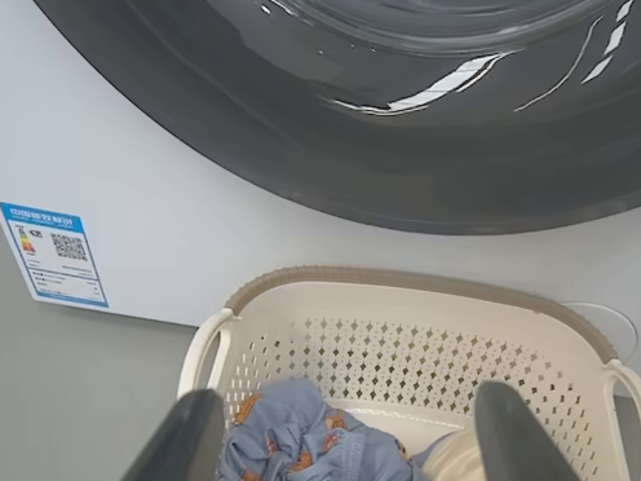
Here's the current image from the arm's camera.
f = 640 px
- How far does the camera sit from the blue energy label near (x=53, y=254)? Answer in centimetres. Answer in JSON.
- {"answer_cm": 53}
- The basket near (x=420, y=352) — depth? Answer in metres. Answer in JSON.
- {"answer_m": 0.51}
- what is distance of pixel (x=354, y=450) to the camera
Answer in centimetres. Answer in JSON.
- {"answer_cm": 44}
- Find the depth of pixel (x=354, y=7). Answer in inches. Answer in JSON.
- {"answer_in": 15}
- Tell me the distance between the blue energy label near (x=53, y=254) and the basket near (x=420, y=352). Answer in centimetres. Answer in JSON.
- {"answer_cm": 31}
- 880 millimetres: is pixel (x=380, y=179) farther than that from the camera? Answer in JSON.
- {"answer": false}
